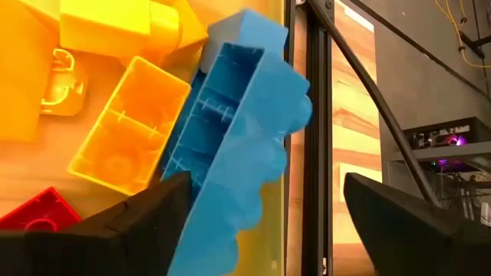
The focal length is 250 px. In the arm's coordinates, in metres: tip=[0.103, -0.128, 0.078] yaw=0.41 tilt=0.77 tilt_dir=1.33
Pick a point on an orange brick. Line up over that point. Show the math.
Orange brick: at (131, 126)
Going straight down, the gripper lands at: (268, 182)
Error right in the picture ≈ -0.054 m
Error up in the picture ≈ 0.027 m
Picture right, in the arm's axes = (cos(yaw), sin(yaw)) = (cos(0.41), sin(0.41)) = (0.917, 0.399)
Picture up, in the arm's axes = (-sin(yaw), cos(yaw)) = (-0.399, 0.917)
Move = error right * picture right + error up * picture up = -0.054 * (0.917, 0.399) + 0.027 * (-0.399, 0.917) = (-0.060, 0.003) m
Target = tip + move = (0.103, -0.128) + (-0.060, 0.003) = (0.043, -0.125) m
Distance to move = sqrt((-0.060)^2 + 0.003^2) = 0.060 m
Lined up already (within 0.02 m)? 0.060 >= 0.02, so no
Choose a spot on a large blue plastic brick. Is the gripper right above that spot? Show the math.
Large blue plastic brick: at (238, 146)
Going straight down, the gripper lands at: (268, 182)
Error right in the picture ≈ -0.017 m
Error up in the picture ≈ 0.014 m
Picture right, in the arm's axes = (cos(yaw), sin(yaw)) = (cos(0.41), sin(0.41)) = (0.917, 0.399)
Picture up, in the arm's axes = (-sin(yaw), cos(yaw)) = (-0.399, 0.917)
Move = error right * picture right + error up * picture up = -0.017 * (0.917, 0.399) + 0.014 * (-0.399, 0.917) = (-0.021, 0.006) m
Target = tip + move = (0.103, -0.128) + (-0.021, 0.006) = (0.082, -0.122) m
Distance to move = sqrt((-0.021)^2 + 0.006^2) = 0.022 m
Lined up (within 0.02 m)? 0.022 >= 0.02, so no
